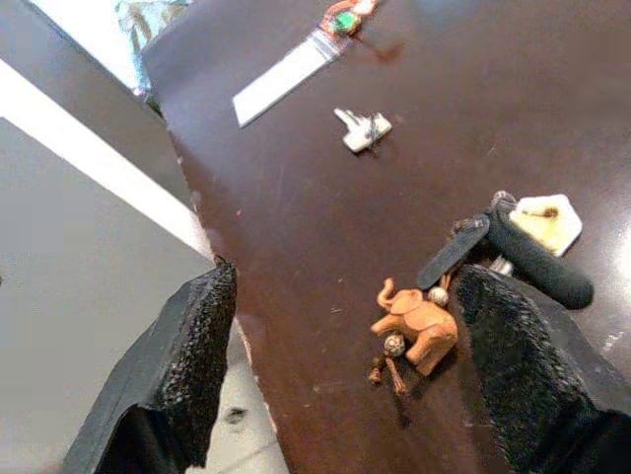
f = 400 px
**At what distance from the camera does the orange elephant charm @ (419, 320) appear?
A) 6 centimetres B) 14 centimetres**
B

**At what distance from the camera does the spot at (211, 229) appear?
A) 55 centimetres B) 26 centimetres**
B

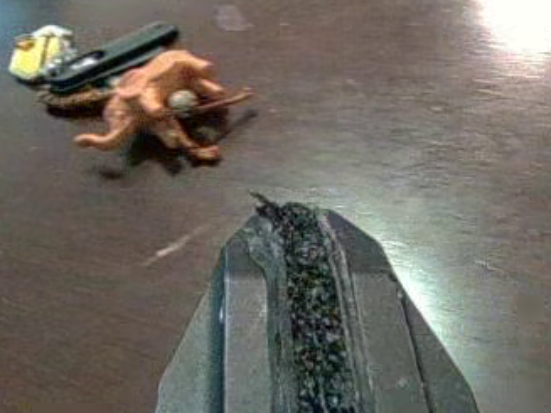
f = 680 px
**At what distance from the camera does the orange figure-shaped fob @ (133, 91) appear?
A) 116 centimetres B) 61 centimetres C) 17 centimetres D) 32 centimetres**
C

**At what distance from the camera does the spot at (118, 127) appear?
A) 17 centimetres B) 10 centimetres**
A

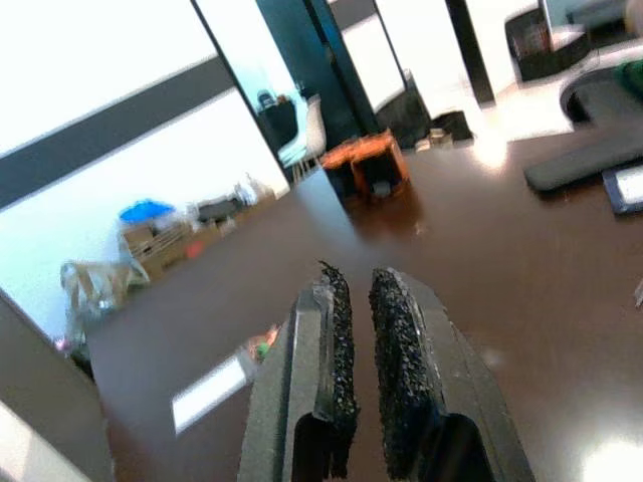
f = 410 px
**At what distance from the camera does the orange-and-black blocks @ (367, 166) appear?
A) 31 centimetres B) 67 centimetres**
B

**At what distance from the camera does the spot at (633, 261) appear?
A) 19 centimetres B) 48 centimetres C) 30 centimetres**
C

